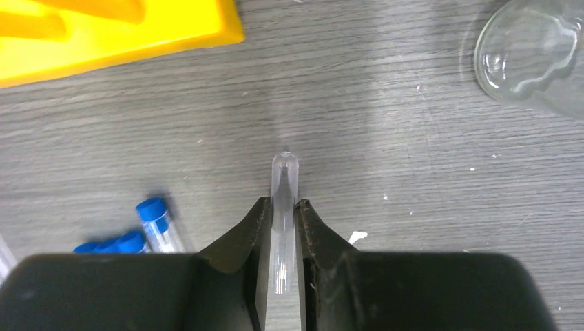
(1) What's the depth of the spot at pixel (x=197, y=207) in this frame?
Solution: 16.0 cm
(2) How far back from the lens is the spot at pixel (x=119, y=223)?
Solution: 16.5 cm
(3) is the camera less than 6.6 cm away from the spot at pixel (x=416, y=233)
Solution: no
